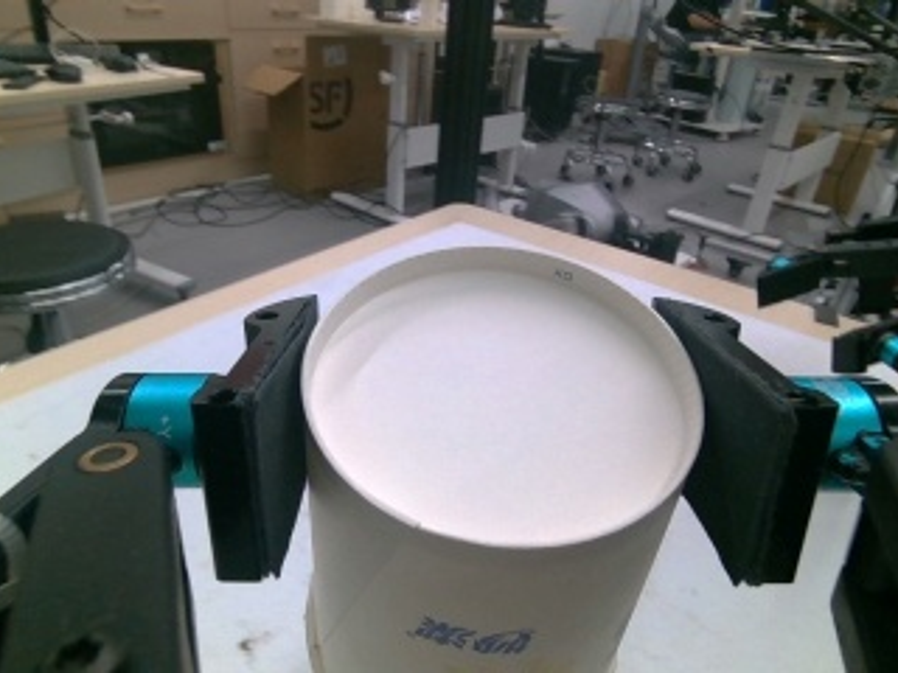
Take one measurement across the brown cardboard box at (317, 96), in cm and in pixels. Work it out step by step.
Actual size ≈ 61.6 cm
Opposite edges: (317, 37), (317, 192)
Size in pixels = 192 − 37 = 155 px
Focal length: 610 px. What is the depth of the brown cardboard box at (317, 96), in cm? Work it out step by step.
Distance from the camera = focal length × actual size ÷ size in pixels = 610 × 61.6 ÷ 155 = 242.4 cm
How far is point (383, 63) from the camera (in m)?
2.657
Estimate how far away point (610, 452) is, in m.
0.085
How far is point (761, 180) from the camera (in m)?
2.490
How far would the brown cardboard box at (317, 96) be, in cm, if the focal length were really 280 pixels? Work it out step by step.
Distance from the camera = focal length × actual size ÷ size in pixels = 280 × 61.6 ÷ 155 = 111.3 cm
